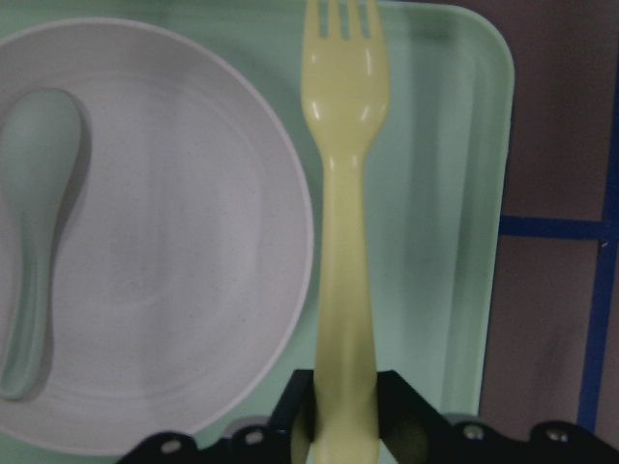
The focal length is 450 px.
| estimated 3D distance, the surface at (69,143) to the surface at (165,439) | 16.3 cm |
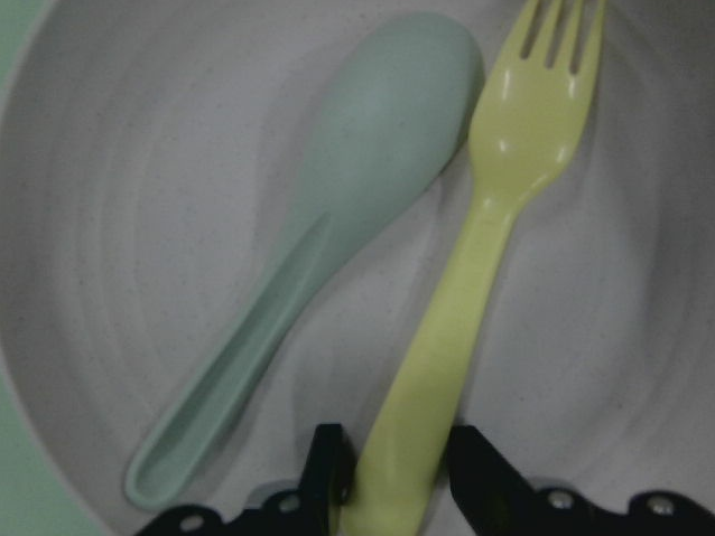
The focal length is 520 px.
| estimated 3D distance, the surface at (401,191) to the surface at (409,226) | 1.2 cm |
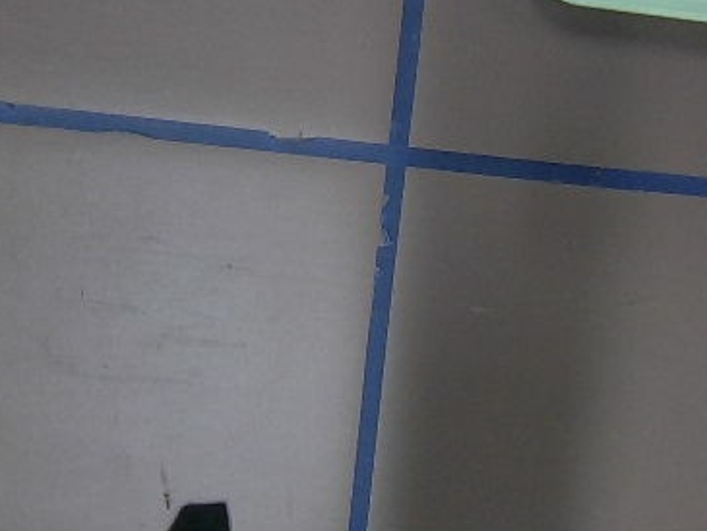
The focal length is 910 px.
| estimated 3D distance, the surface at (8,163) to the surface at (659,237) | 32.5 cm |
